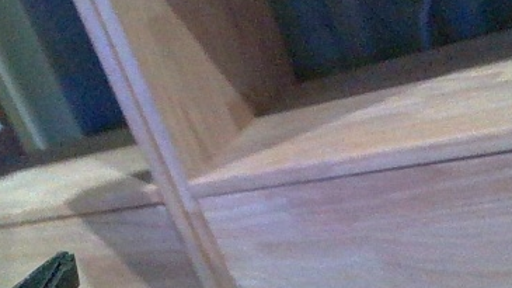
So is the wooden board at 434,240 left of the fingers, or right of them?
right
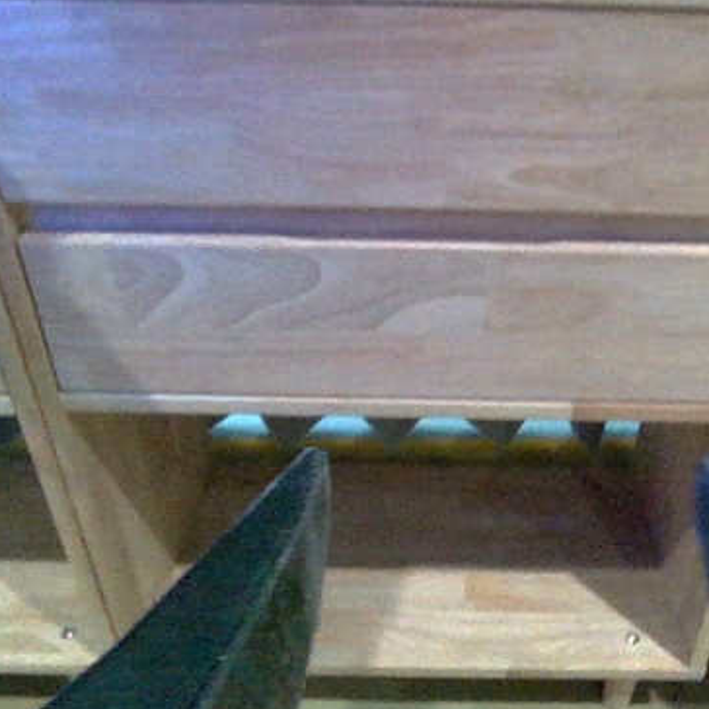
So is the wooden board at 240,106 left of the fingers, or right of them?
left
